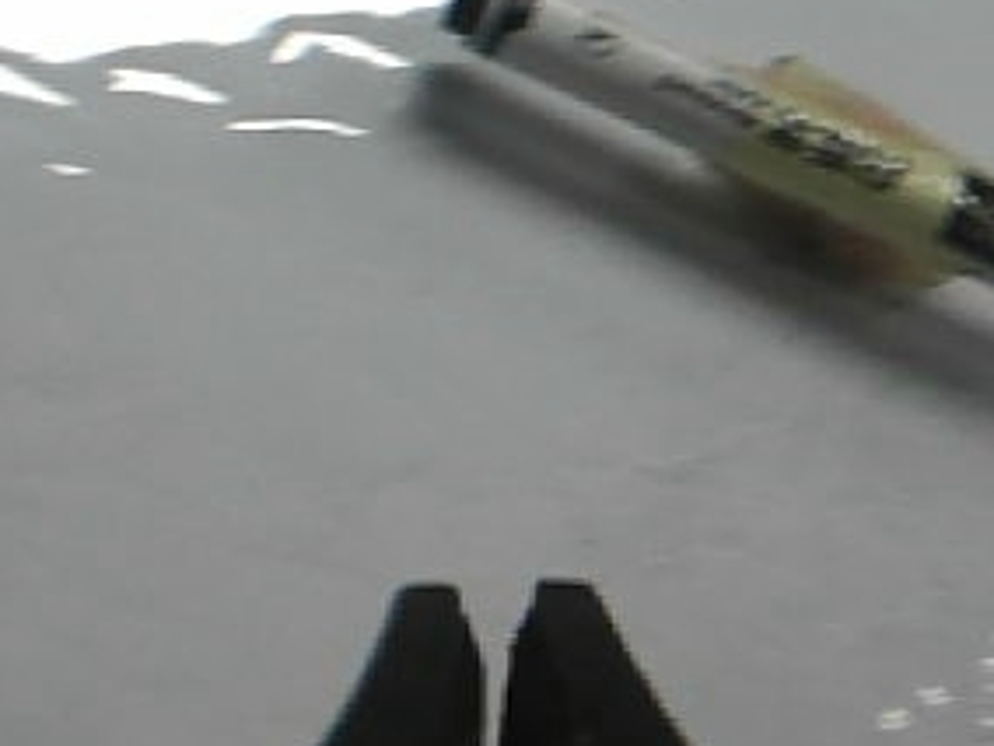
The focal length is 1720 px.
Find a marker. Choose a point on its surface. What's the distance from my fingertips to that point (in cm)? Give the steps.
Where the fingertips would meet: pixel (486, 707), depth ≈ 11.6 cm
Marker: pixel (897, 190), depth ≈ 25.6 cm
Ahead = object depth - fingertip depth = 25.6 - 11.6 = 14.0 cm
Right of the fingertips ≈ 6.0 cm
Down from the fingertips ≈ -3.7 cm
Distance = √(ahead² + right² + down²) = √(14.0² + 6.0² + (-3.7)²) = 15.7 cm
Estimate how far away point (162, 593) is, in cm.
23.1
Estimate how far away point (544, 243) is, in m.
0.267
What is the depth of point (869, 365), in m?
0.272
